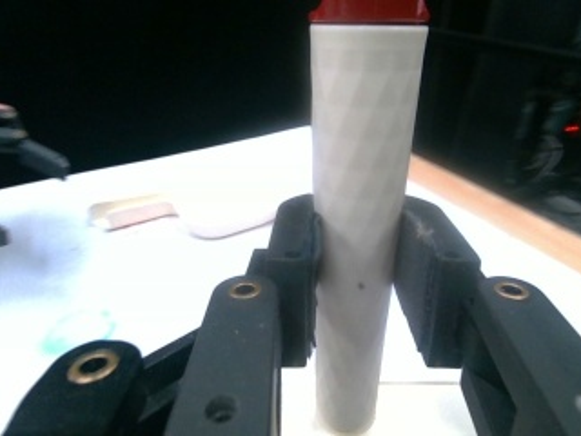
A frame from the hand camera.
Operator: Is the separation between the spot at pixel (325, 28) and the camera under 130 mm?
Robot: Yes.
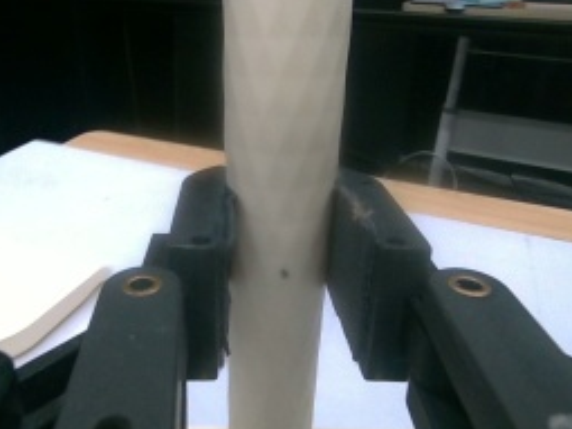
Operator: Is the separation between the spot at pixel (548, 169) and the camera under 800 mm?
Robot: No.
